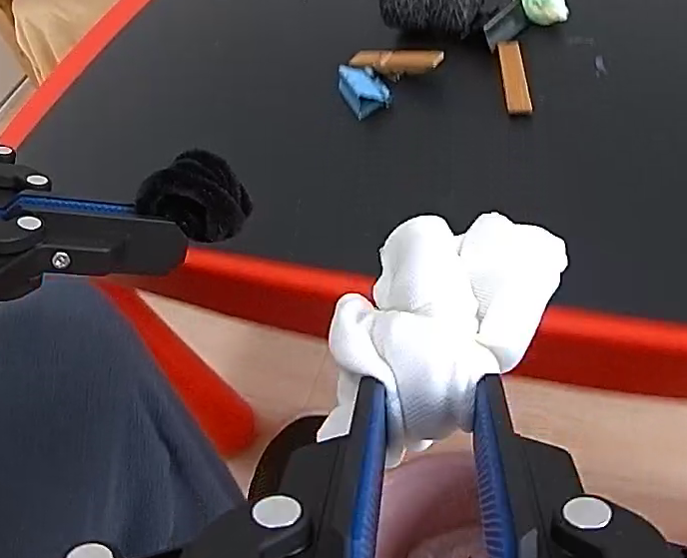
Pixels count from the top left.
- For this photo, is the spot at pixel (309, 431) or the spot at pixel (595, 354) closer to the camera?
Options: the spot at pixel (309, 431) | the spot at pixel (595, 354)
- the spot at pixel (595, 354)
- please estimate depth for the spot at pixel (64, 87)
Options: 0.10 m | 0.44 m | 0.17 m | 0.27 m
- 0.44 m
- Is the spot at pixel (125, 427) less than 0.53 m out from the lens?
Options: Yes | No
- Yes
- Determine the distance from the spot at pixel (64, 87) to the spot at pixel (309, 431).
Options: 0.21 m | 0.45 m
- 0.45 m
